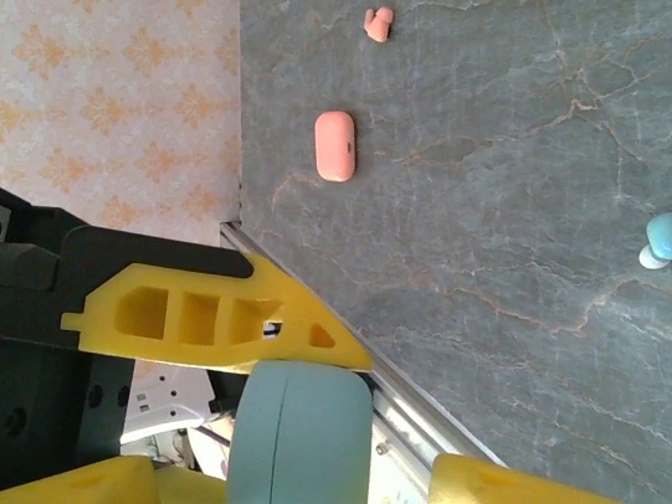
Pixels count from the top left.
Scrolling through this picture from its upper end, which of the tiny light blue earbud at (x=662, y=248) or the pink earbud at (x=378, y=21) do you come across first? the pink earbud
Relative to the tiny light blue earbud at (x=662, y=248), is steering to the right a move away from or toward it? toward
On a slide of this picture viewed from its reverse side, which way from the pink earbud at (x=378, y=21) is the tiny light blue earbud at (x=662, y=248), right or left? left
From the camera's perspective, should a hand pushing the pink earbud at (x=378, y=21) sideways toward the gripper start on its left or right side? right
